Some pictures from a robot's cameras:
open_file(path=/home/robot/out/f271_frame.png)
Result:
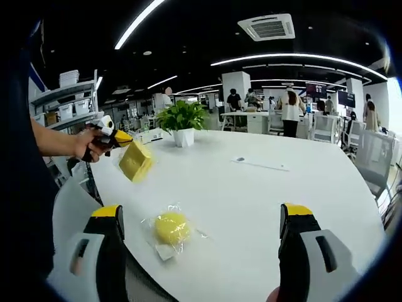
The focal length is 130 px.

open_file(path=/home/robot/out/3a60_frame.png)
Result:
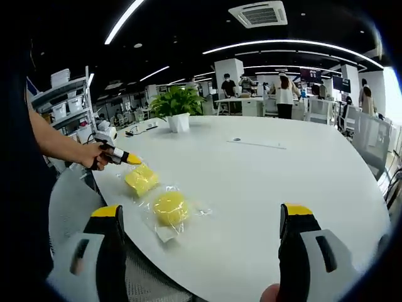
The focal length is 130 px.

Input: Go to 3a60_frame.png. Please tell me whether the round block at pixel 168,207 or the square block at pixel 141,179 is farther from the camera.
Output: The square block is farther.
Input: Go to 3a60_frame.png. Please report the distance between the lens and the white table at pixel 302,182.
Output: The camera is 11.3 in from the white table at pixel 302,182.
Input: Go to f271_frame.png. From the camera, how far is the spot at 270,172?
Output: Roughly 19.4 in from the viewpoint.
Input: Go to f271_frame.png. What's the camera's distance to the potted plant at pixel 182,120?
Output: It's roughly 33.5 in from the lens.
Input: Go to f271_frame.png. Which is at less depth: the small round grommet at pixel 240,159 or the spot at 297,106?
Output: The small round grommet at pixel 240,159 is nearer the lens.
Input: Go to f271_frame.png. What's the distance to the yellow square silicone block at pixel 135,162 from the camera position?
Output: 10.9 in.
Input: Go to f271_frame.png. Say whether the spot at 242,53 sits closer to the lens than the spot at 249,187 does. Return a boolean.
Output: False
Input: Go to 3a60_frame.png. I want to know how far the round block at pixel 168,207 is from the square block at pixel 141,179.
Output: Around 6.4 in.
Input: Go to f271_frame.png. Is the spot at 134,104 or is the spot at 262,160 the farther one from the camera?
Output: The spot at 134,104 is the farther one.
